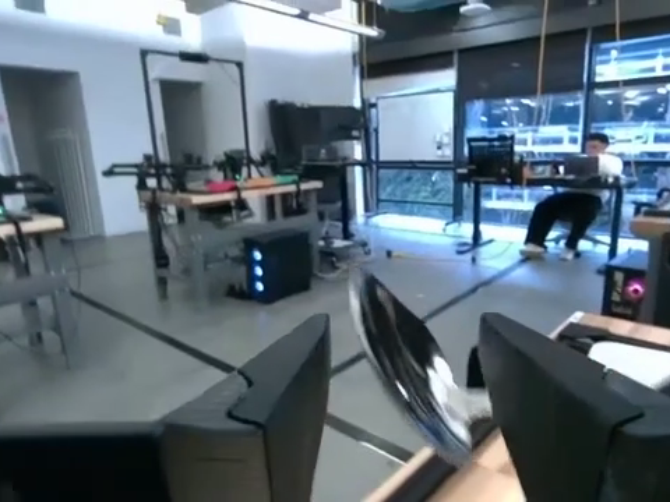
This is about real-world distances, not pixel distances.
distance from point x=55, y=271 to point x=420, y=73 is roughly 4.19m
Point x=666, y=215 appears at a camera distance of 1.67m.
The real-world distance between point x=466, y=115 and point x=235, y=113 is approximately 2.42m.
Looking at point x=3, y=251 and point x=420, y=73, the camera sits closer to point x=3, y=251.
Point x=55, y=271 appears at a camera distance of 2.46m.
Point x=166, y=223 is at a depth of 3.53m.
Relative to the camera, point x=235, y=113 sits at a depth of 4.43m.
